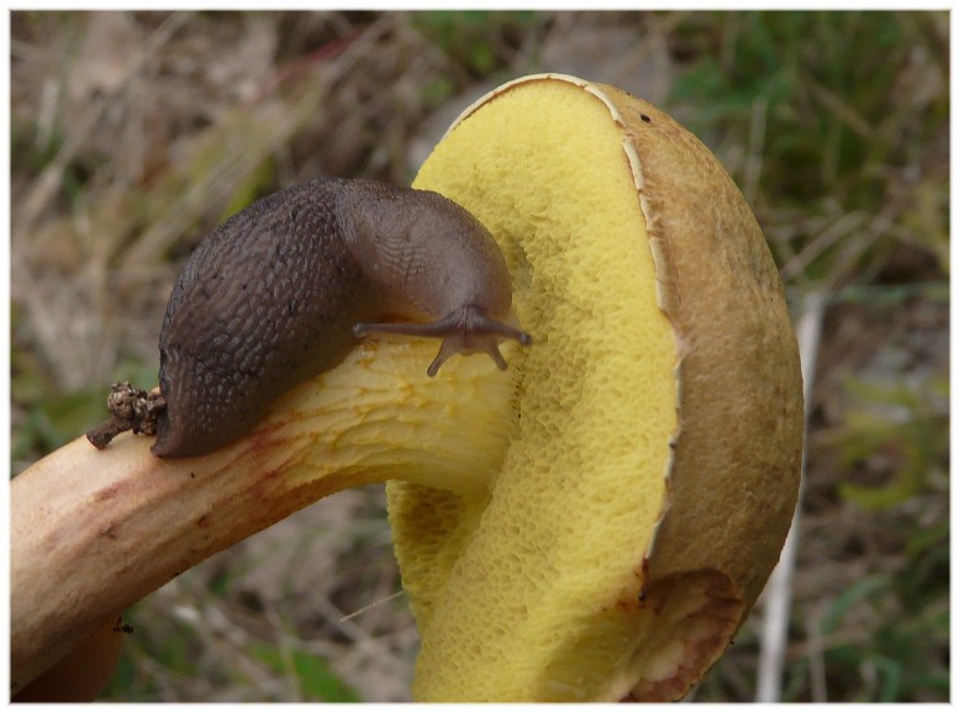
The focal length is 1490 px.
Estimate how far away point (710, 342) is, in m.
0.14
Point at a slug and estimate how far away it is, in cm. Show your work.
Location: (319, 298)
Edges: (159, 372), (489, 235)
Span in pixels = √((489 - 159)² + (372 - 235)²) = 357 px
Actual span ≈ 3.5 cm
Depth = focal length · actual span / span in pixels = 1490 · 3.5 / 357 = 14.6 cm
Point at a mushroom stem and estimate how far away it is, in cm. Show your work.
Location: (236, 486)
Edges: (14, 575), (517, 360)
Span in pixels = √((517 - 14)² + (575 - 360)²) = 547 px
Actual span ≈ 5.7 cm
Depth = focal length · actual span / span in pixels = 1490 · 5.7 / 547 = 15.5 cm
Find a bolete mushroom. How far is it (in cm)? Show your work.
Location: (523, 457)
Edges: (17, 648), (783, 309)
Span in pixels = √((783 - 17)² + (648 - 309)²) = 838 px
Actual span ≈ 8.5 cm
Depth = focal length · actual span / span in pixels = 1490 · 8.5 / 838 = 15.1 cm
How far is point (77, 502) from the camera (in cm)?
15.2
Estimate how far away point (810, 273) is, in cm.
27.0
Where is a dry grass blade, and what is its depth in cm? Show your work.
Location: (789, 552)
Edges: (767, 700), (815, 296)
Span in pixels = √((815 - 767)² + (700 - 296)²) = 407 px
Actual span ≈ 6.2 cm
Depth = focal length · actual span / span in pixels = 1490 · 6.2 / 407 = 22.7 cm
